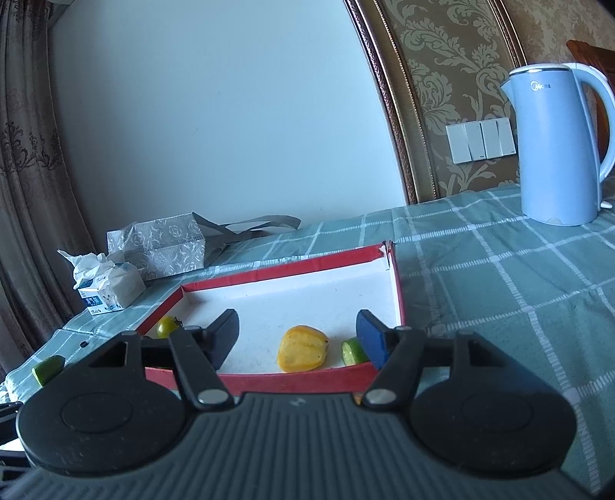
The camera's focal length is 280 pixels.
The range offset of the spot at column 414, row 214 beyond the spot at column 271, row 387 is 315 millimetres.
The distance from the camera to the spot at column 230, row 217 is 851 millimetres.
The estimated depth of the spot at column 256, row 381 from the camera is 197 millimetres.
The camera is separated from the spot at column 303, row 186 by 754 millimetres.
